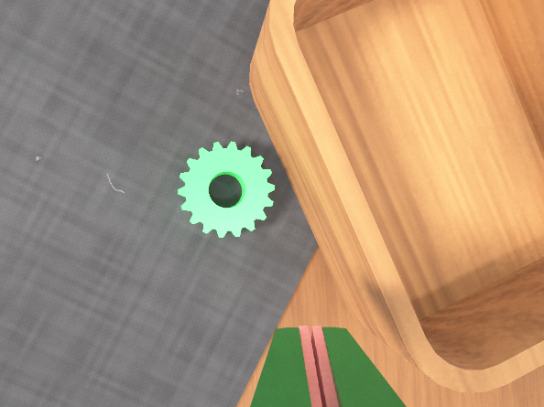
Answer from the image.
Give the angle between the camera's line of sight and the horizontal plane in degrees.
82
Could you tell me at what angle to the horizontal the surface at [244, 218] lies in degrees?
0
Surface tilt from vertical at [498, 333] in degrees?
0
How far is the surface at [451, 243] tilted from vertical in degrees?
90
